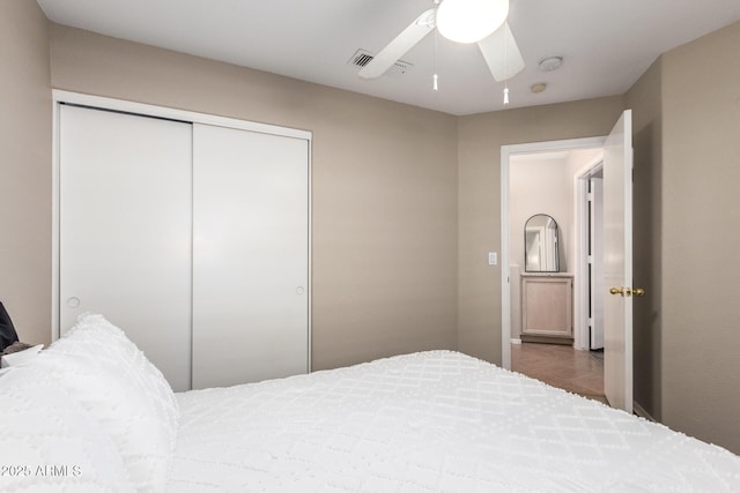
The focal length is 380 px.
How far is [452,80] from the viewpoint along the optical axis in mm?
2820

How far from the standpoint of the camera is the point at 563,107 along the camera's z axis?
10.5 feet

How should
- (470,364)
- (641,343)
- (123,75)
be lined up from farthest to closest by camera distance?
(641,343) > (123,75) > (470,364)

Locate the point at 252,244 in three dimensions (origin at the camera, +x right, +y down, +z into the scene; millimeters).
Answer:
(-823, -16, 2650)

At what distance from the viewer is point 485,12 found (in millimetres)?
1296

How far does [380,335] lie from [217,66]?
232 cm

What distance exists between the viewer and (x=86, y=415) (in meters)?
0.74

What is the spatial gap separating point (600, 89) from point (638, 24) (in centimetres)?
88

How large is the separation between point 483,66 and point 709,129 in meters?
1.38

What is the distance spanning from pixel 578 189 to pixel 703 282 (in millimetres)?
2696

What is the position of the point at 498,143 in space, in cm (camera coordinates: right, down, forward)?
(116, -93, 341)

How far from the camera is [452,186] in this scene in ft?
11.6

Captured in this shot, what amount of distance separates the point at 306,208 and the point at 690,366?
2.67m

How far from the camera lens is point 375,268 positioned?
123 inches

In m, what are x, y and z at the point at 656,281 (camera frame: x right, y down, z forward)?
(1.89, 0.23, 2.50)

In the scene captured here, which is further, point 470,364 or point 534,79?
point 534,79

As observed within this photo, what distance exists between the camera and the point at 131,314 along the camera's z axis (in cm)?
230

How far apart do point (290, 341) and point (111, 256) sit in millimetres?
1259

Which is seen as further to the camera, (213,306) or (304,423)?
(213,306)

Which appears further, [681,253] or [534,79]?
[534,79]

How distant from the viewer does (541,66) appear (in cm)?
258

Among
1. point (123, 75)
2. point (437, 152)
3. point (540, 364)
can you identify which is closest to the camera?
point (123, 75)

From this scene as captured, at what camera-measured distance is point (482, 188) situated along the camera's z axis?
3.46 meters
